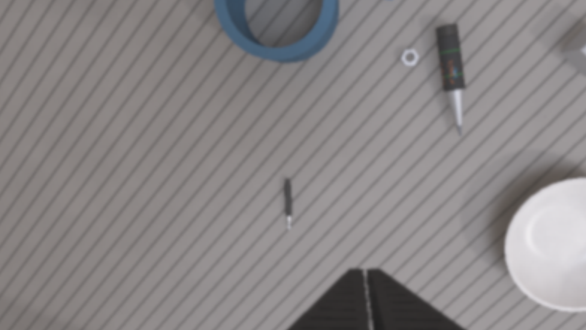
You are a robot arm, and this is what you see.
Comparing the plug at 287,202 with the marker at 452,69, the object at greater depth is the plug.
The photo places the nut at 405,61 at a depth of 28.9 centimetres.
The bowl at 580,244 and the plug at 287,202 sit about 27.5 centimetres from each other.
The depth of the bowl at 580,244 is 29.9 centimetres.
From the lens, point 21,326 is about 44.4 centimetres away.
